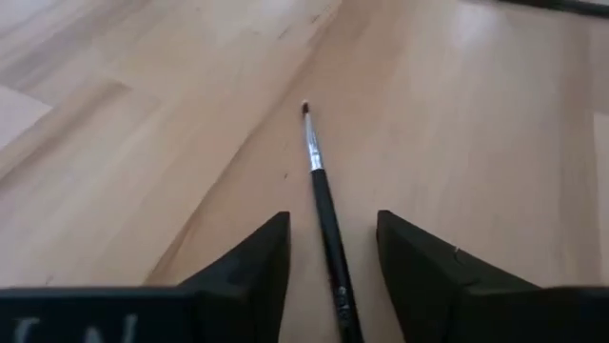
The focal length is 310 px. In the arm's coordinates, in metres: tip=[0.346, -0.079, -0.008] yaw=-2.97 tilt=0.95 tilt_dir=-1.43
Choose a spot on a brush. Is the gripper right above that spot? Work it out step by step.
Brush: pixel (324, 206)
Spot straight below the gripper: (335, 228)
Gap right in the picture ≈ -0.004 m
Gap up in the picture ≈ 0.009 m
Picture right, in the arm's axes = (cos(yaw), sin(yaw)) = (cos(-2.97), sin(-2.97)) = (-0.985, -0.171)
Picture up, in the arm's axes = (-sin(yaw), cos(yaw)) = (0.171, -0.985)
Move = gap right * picture right + gap up * picture up = -0.004 * (-0.985, -0.171) + 0.009 * (0.171, -0.985) = (0.005, -0.008) m
Goal = tip + move = (0.346, -0.079) + (0.005, -0.008) = (0.351, -0.087) m
Length of the move = sqrt(0.005^2 + (-0.008)^2) = 0.009 m
Lined up (within 0.02 m)? 0.009 < 0.02, so yes
